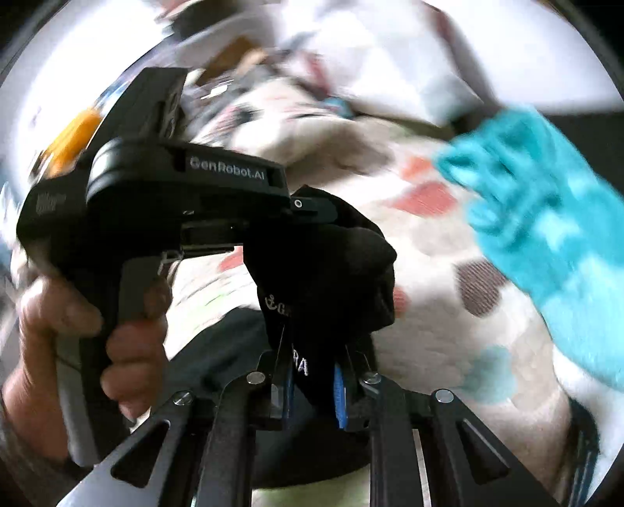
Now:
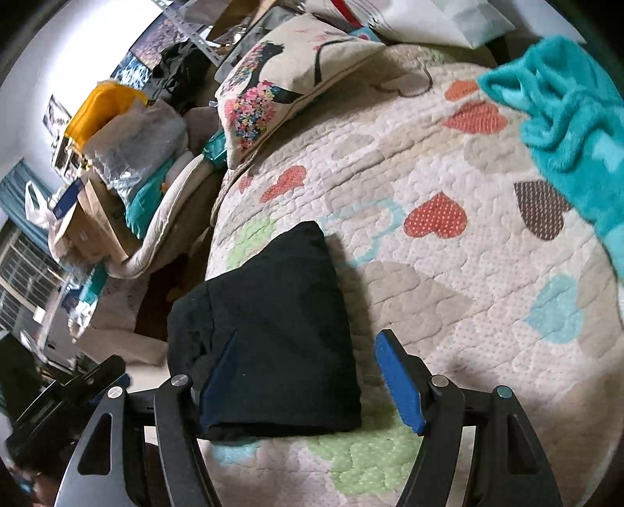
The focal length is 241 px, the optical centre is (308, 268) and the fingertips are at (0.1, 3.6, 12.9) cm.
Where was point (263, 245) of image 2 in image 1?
[220, 314]
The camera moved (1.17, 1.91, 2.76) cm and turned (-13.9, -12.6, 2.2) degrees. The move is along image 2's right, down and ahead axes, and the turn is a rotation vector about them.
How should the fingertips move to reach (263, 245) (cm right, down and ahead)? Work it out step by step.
In image 1: (220, 314)
Lens distortion: too large to triangulate
Estimated depth ~ 32.6 cm
Right of the camera = (x - centre x) * depth / focal length = (263 - 308) * 32.6 / 241 = -6.1 cm
Down from the camera = (y - centre y) * depth / focal length = (245 - 268) * 32.6 / 241 = -3.1 cm
Offset = (right, down, depth) - fingertips = (-6.1, -3.1, 32.6) - (0.1, 3.6, 12.9) = (-6.2, -6.7, 19.7) cm
Between the fingers? no
